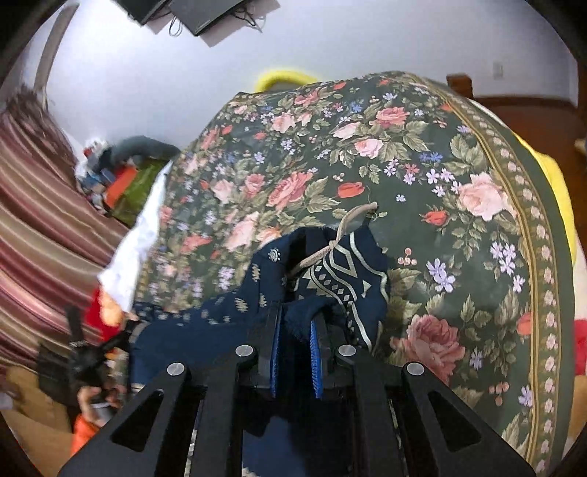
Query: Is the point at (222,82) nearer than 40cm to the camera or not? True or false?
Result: false
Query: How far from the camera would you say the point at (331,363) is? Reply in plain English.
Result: 7.2cm, roughly.
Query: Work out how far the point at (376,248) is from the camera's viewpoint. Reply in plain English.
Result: The point at (376,248) sits about 12.7cm away.
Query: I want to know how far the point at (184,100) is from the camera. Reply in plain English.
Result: Approximately 103.5cm.
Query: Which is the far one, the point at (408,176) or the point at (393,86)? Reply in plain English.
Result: The farther one is the point at (393,86).
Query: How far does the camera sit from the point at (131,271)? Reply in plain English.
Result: It's 50.7cm away.
